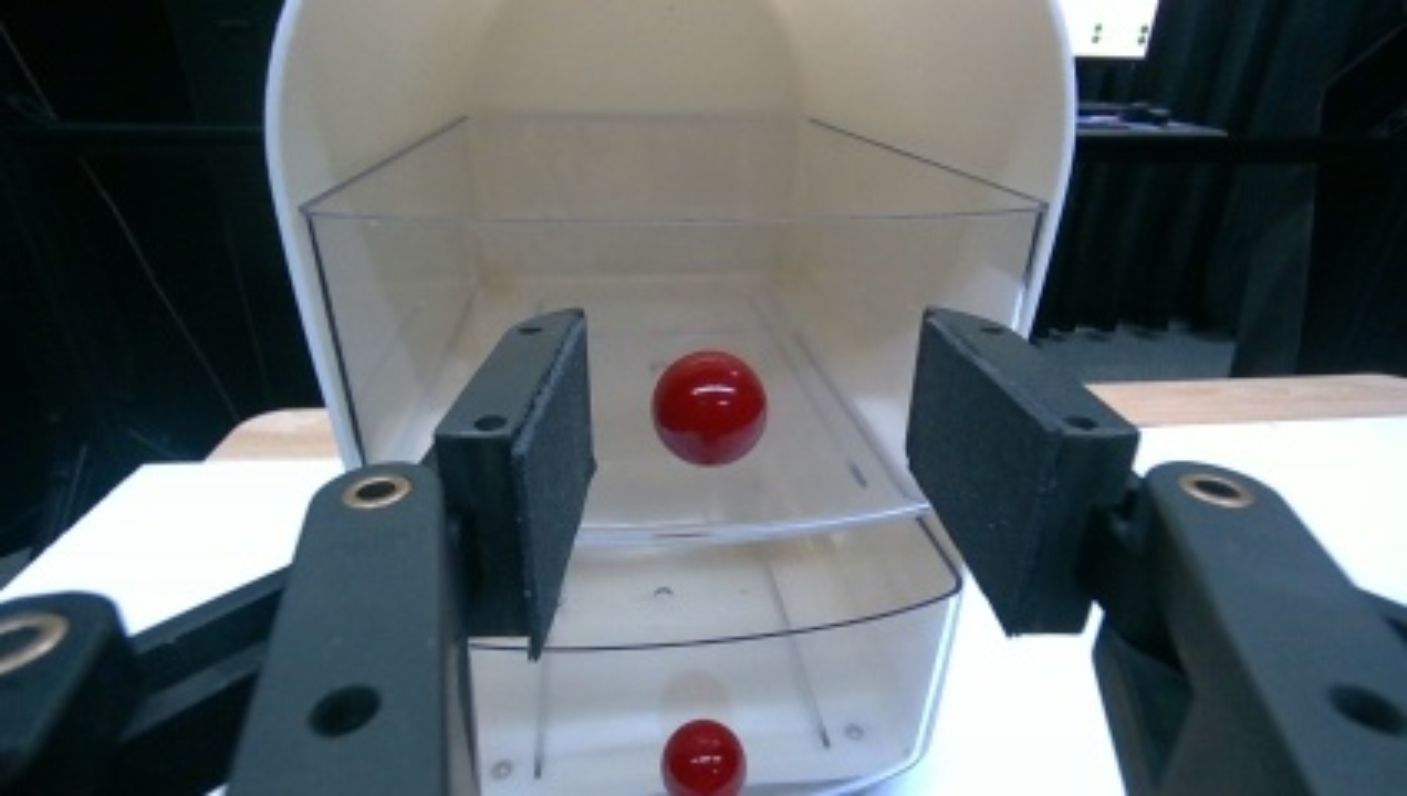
Hey, how wide's the red knob at 708,406? Reply in plain English.
About 0.6in across.

How far away from the viewer does the red knob at 708,406 sit? Reply in plain English.
I'd estimate 4.1in.

